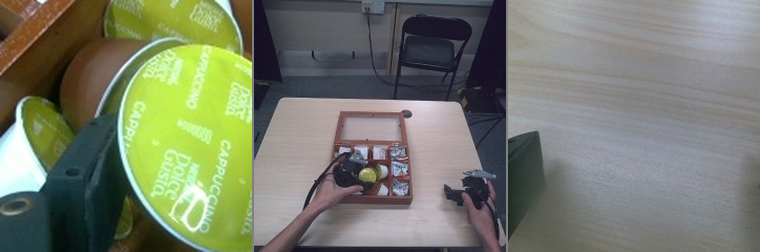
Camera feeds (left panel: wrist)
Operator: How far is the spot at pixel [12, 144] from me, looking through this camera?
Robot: approx. 10.1 centimetres
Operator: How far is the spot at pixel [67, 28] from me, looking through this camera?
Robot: approx. 11.9 centimetres
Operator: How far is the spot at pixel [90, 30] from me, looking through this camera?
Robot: approx. 13.1 centimetres
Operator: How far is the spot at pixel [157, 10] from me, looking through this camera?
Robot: approx. 12.2 centimetres
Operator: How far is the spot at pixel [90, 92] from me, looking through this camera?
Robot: approx. 11.0 centimetres
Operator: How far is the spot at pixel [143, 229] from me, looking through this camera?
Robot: approx. 13.6 centimetres
